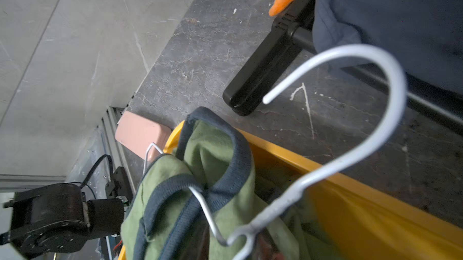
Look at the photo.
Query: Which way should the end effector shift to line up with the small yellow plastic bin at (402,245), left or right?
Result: right
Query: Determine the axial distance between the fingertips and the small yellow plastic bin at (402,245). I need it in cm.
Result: 2.2 cm
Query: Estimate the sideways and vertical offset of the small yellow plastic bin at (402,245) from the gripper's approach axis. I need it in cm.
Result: 13.3 cm to the right, 4.7 cm down
